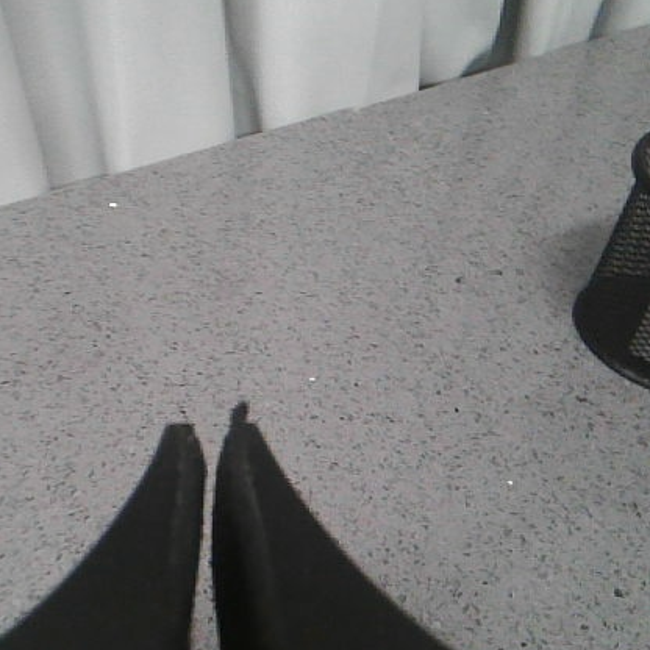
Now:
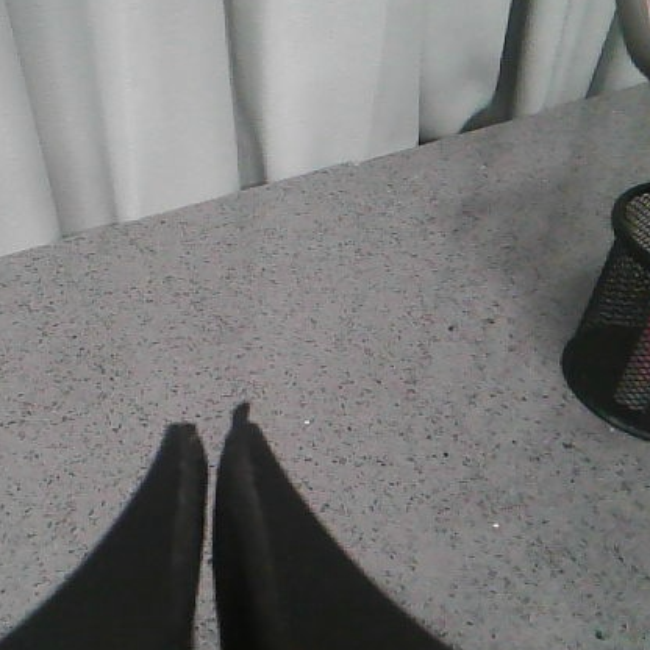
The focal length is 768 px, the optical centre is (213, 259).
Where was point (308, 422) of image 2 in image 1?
[314, 379]
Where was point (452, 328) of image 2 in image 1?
[459, 280]
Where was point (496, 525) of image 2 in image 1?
[510, 482]
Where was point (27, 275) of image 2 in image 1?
[15, 229]
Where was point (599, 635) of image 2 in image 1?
[618, 592]
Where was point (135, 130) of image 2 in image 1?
[126, 75]
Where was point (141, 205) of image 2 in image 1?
[132, 155]
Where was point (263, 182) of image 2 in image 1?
[259, 129]
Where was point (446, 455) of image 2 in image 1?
[456, 411]
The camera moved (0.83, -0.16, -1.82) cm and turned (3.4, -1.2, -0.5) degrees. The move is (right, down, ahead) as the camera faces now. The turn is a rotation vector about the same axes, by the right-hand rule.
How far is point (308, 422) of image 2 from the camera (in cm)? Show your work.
Match in image 1: (314, 379)
Lens distortion: small
Corrected for the turn = (314, 379) rotated by (-3.4, 1.2, 0.5) degrees = (330, 428)
Shift in x = 330 - 308 = 22 px
Pixels from centre = 330 - 213 = 117 px
Depth = (focal length · move right - pixels from centre · move ahead) / shift = (768 · 0.83 - 117 · (-1.82)) / 22 = (637.44 - (-212.94)) / 22 = 850.38 / 22 = 38.7 cm
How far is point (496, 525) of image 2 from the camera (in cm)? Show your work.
Match in image 1: (510, 482)
Lens distortion: small
Corrected for the turn = (510, 482) rotated by (-3.4, 1.2, 0.5) degrees = (532, 537)
Shift in x = 532 - 496 = 36 px
Pixels from centre = 532 - 213 = 319 px
Depth = (focal length · move right - pixels from centre · move ahead) / shift = (768 · 0.83 - 319 · (-1.82)) / 36 = (637.44 - (-580.58)) / 36 = 1218.02 / 36 = 33.8 cm
